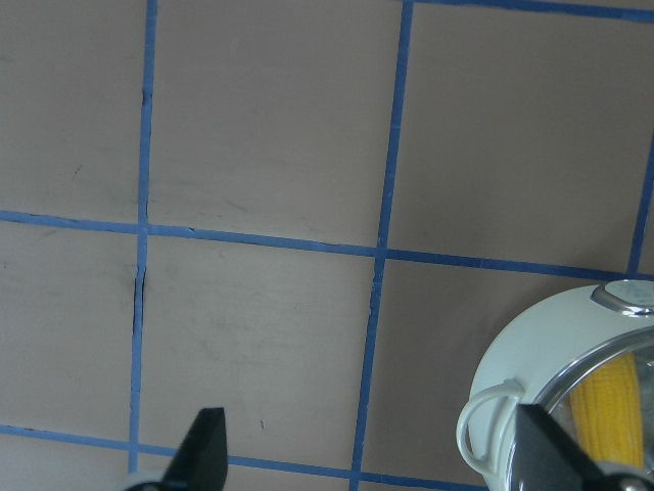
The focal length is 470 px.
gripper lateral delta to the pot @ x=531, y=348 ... 14.9 centimetres to the right
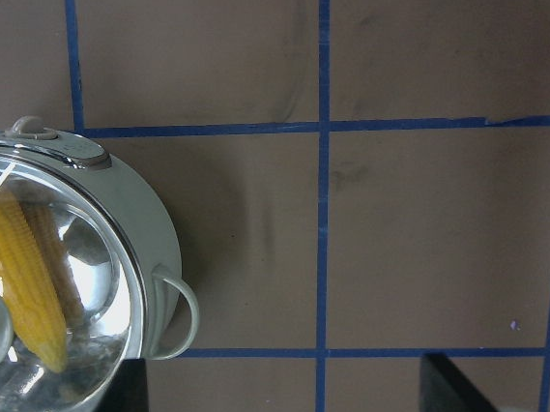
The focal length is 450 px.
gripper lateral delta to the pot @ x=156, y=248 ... 8.6 centimetres to the left
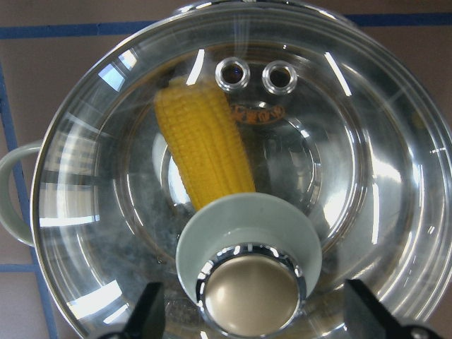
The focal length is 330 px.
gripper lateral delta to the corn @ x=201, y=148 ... 2.9 centimetres to the left
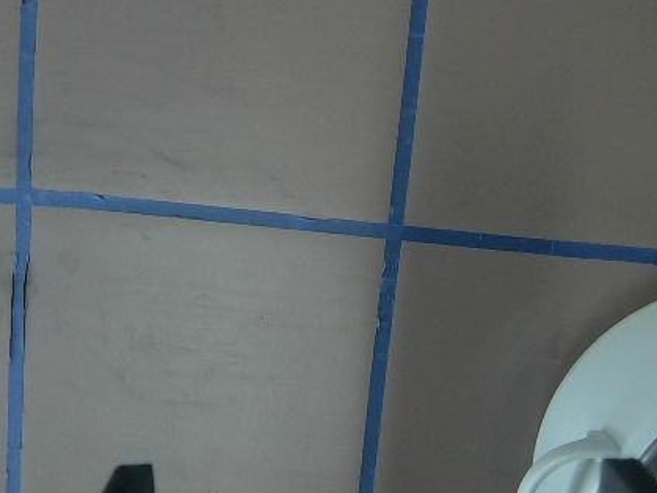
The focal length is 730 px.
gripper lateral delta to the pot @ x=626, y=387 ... 14.6 centimetres to the right
